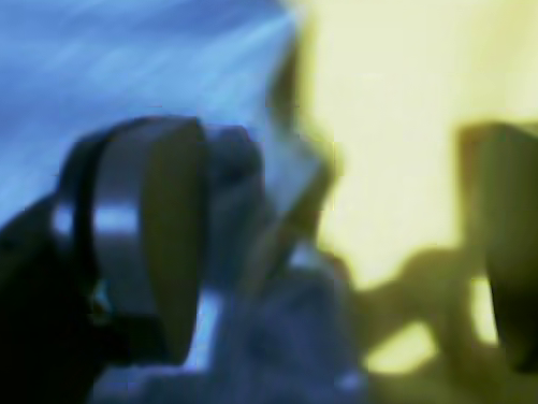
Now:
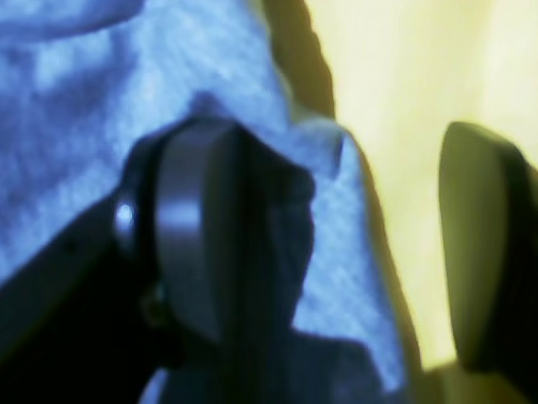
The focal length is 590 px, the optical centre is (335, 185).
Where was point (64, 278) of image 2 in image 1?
on the gripper
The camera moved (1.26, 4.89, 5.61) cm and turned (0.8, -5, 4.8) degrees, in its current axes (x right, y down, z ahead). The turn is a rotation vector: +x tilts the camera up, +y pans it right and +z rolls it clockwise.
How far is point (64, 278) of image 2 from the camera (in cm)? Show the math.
In image 1: it moves with the camera, so can't triangulate
Depth ≈ 7.3 cm
